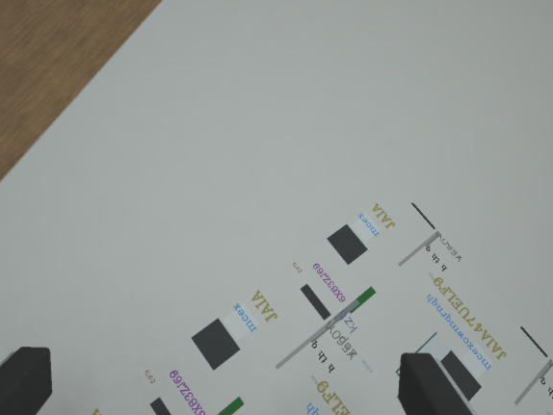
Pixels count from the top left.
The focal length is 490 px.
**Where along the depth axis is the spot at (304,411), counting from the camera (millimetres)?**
261 mm

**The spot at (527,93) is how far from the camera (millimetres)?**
399 mm

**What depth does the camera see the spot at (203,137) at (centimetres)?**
31.4 cm

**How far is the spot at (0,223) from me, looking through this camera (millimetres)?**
264 mm

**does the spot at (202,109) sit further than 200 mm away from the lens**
Yep

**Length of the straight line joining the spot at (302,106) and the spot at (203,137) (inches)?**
3.0 in

